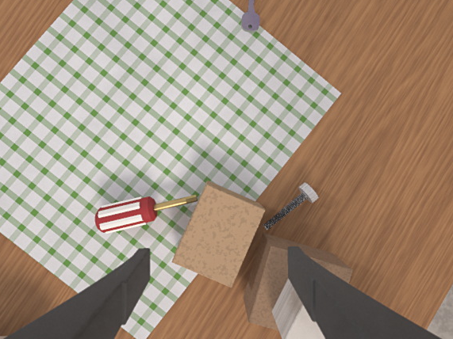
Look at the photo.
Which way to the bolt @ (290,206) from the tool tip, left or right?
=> Right
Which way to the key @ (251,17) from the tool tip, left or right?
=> Right
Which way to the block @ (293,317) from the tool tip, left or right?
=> Right
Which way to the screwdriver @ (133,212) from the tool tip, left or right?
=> Left
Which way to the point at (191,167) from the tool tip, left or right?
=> Left
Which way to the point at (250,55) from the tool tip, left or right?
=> Right
